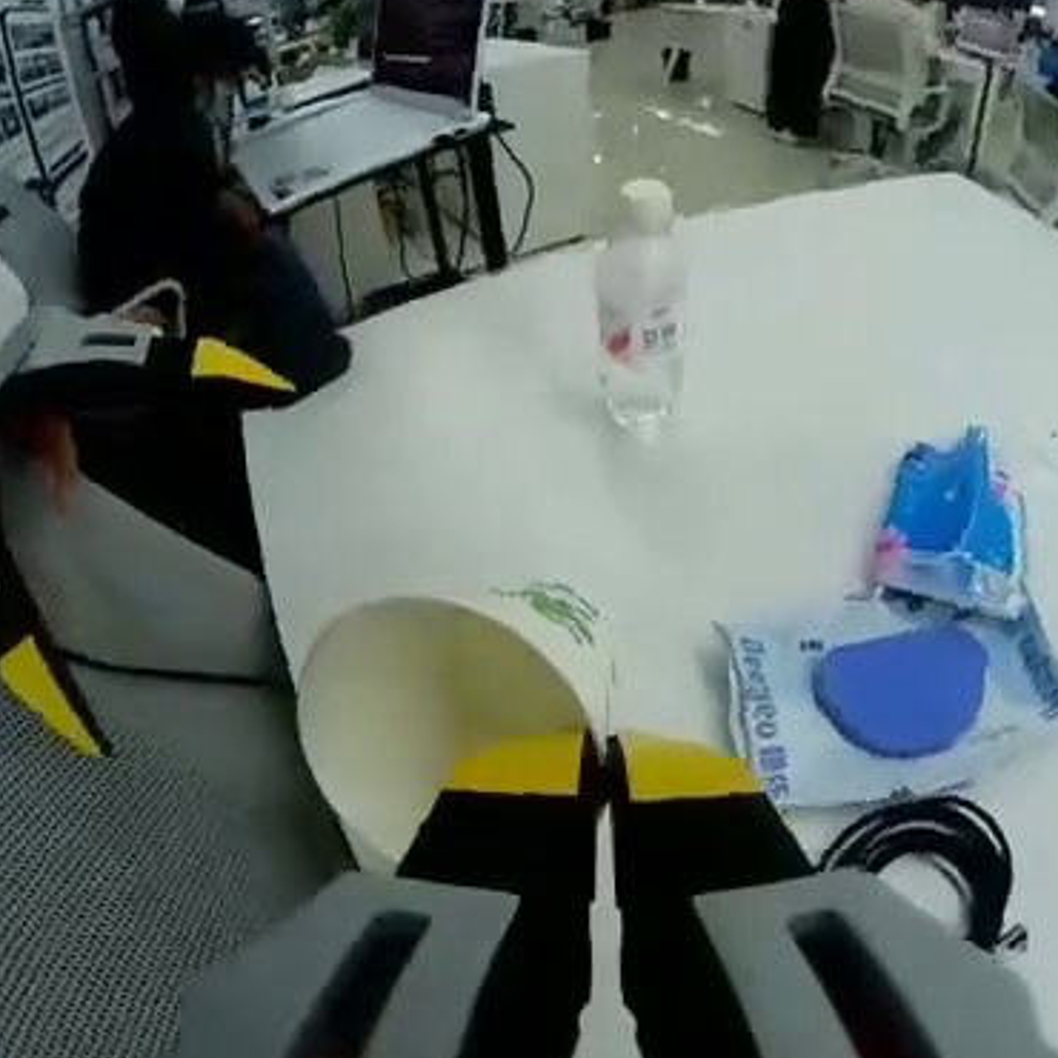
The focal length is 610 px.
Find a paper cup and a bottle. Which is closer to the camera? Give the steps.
Paper cup: at (410, 681), depth ≈ 12.0 cm
Bottle: at (639, 281), depth ≈ 35.5 cm
Compare the depths: 12.0 < 35.5
Answer: paper cup
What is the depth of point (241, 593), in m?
0.34
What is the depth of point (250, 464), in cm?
43.1
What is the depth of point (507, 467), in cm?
42.3
